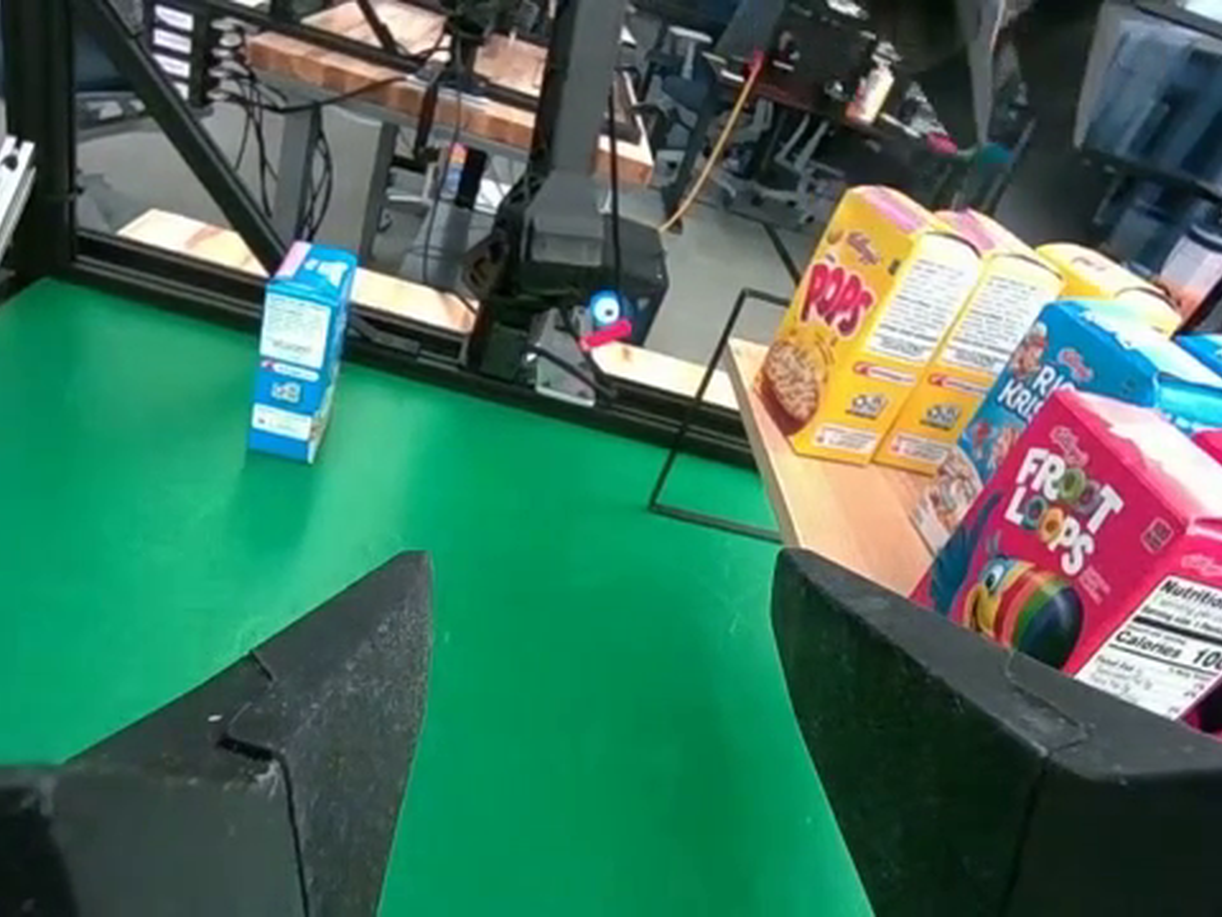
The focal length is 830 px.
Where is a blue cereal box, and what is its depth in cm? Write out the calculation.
Position in the image: (309, 289)
Edges: (279, 454), (317, 249)
Span in pixels = sqrt((317 - 279)**2 + (454 - 249)**2) = 208 px
True span ~ 13.2 cm
Depth = focal length * true span / span in pixels = 830 * 13.2 / 208 = 52.7 cm
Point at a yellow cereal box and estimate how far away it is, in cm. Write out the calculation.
Position in the image: (892, 276)
Edges: (802, 451), (923, 210)
Span in pixels = sqrt((923 - 802)**2 + (451 - 210)**2) = 270 px
True span ~ 13.3 cm
Depth = focal length * true span / span in pixels = 830 * 13.3 / 270 = 40.9 cm
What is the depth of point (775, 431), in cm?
45.3
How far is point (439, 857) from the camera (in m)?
0.355
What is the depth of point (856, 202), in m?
0.428
